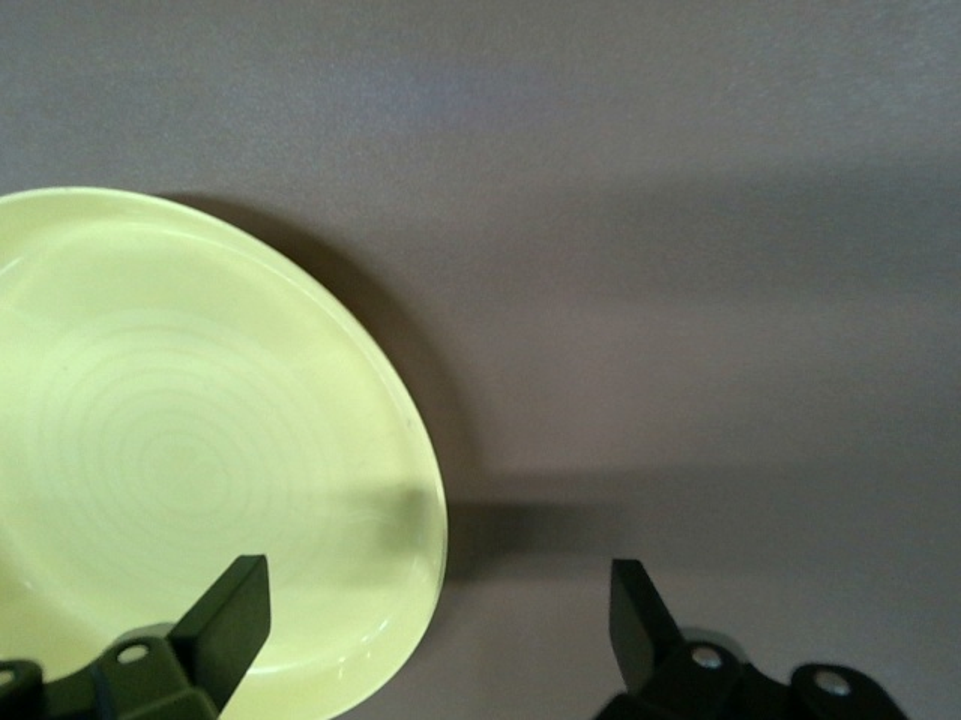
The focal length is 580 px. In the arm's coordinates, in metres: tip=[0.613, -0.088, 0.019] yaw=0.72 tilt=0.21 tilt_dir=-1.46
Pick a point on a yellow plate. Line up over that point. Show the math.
Yellow plate: at (201, 413)
Where the gripper would land: (450, 559)
Gap right in the image ~ -0.078 m
Gap up in the image ~ 0.038 m
Image right, in the arm's axes = (cos(yaw), sin(yaw)) = (cos(0.72), sin(0.72)) = (0.752, 0.659)
Image up, in the arm's axes = (-sin(yaw), cos(yaw)) = (-0.659, 0.752)
Move = gap right * image right + gap up * image up = -0.078 * (0.752, 0.659) + 0.038 * (-0.659, 0.752) = (-0.084, -0.023) m
Goal = tip + move = (0.613, -0.088) + (-0.084, -0.023) = (0.529, -0.111) m
Distance to move = sqrt((-0.084)**2 + (-0.023)**2) = 0.087 m
Already lined up (within 0.02 m)? 0.087 >= 0.02, so no
